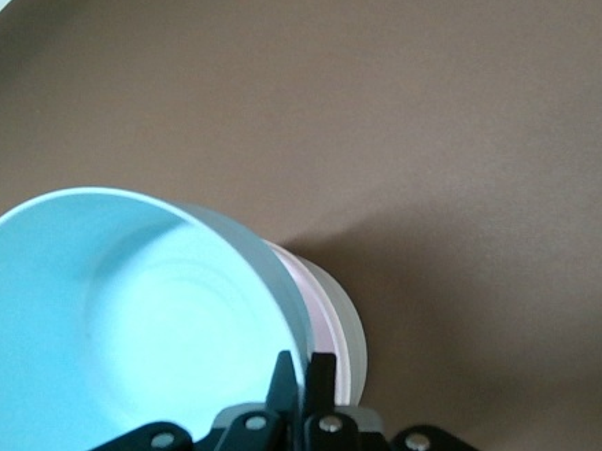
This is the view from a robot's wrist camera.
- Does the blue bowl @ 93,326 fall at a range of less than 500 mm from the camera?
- Yes.
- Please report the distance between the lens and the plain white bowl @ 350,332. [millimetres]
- 246 mm.
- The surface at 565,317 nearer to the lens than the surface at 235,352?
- No.
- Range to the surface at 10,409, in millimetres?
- 181 mm.
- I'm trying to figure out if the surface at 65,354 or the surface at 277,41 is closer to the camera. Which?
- The surface at 65,354.
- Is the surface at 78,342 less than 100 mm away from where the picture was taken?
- No.
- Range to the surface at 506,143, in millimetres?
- 239 mm.
